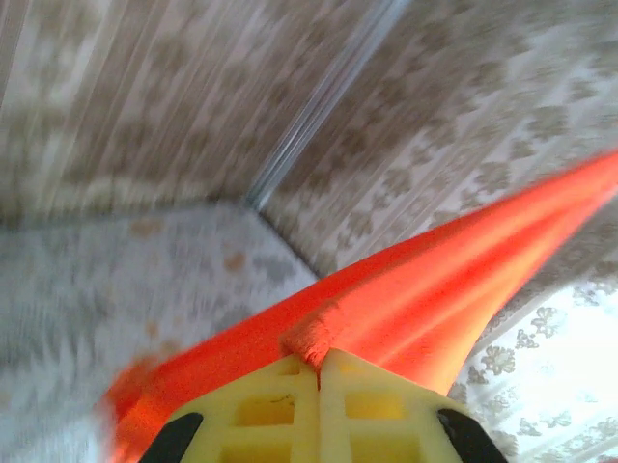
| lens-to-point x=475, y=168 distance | 769 millimetres |
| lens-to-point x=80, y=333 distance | 466 millimetres |
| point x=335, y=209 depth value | 925 millimetres |
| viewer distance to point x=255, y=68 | 664 millimetres |
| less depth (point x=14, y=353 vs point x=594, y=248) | Point x=14, y=353 |
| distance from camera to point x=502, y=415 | 805 millimetres |
